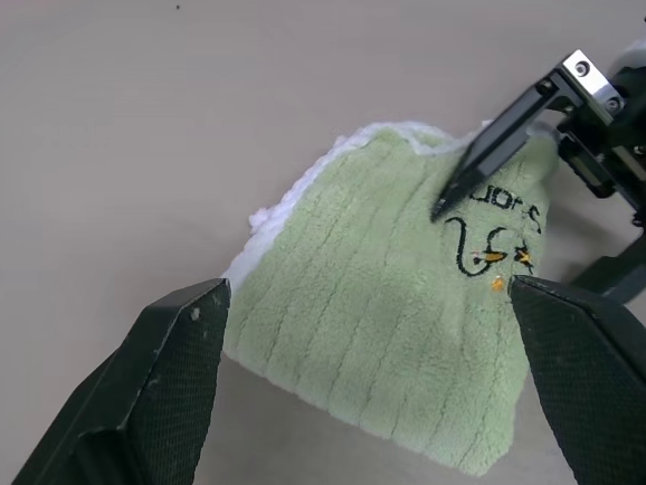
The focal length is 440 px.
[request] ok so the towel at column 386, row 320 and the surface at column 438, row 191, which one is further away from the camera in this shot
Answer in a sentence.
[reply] Seen from the camera, of the towel at column 386, row 320 and the surface at column 438, row 191 the further one is the surface at column 438, row 191.
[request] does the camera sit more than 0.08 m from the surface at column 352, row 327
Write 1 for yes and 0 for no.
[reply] 1
